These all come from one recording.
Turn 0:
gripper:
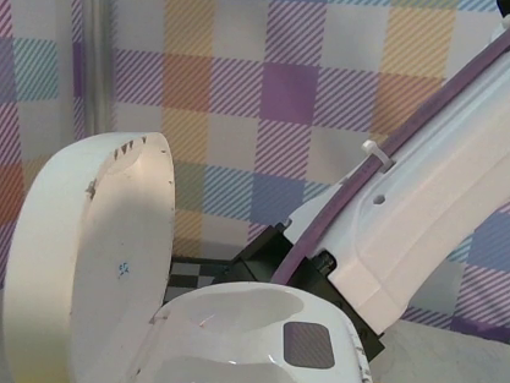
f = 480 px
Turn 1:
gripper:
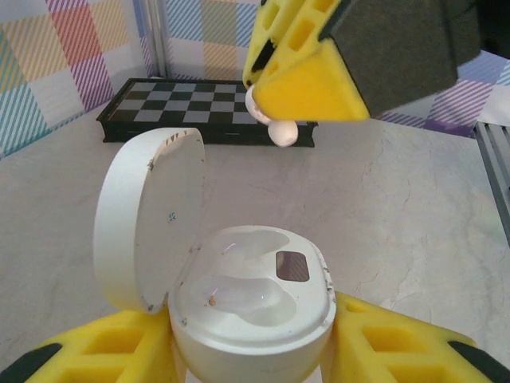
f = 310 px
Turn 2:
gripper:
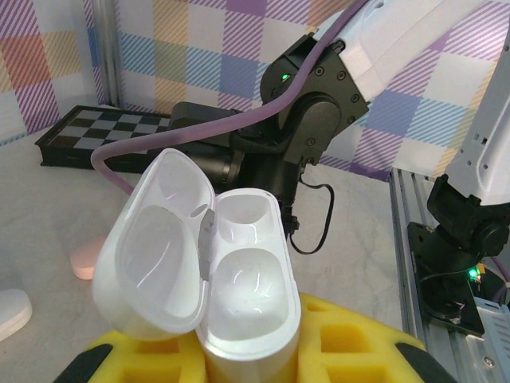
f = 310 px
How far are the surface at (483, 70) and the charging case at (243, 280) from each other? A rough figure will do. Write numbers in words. Seventy-one centimetres
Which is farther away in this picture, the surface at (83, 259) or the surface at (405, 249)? The surface at (405, 249)
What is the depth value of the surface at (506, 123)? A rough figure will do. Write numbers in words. Thirty-one centimetres
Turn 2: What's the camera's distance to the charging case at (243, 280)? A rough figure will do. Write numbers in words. Seven centimetres
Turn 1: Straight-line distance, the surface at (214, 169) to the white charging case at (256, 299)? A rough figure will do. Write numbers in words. Forty-one centimetres
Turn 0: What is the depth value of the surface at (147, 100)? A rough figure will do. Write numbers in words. Eighty-four centimetres
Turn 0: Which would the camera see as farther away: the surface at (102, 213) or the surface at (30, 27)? The surface at (30, 27)
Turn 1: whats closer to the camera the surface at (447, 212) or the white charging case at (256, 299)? The white charging case at (256, 299)
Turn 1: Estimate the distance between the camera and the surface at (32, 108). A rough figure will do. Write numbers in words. Fifty-three centimetres
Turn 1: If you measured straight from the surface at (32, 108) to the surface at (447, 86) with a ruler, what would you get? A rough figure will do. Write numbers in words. Sixty-two centimetres
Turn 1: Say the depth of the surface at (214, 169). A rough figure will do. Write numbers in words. Forty-seven centimetres
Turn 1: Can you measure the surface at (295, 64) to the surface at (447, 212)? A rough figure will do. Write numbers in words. Forty-one centimetres
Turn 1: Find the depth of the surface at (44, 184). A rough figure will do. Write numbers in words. Forty-four centimetres
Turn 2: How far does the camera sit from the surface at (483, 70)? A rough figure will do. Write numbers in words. Fifty-seven centimetres
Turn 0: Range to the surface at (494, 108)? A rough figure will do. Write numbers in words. Twenty-two centimetres
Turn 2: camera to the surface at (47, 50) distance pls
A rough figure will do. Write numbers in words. Sixty-three centimetres
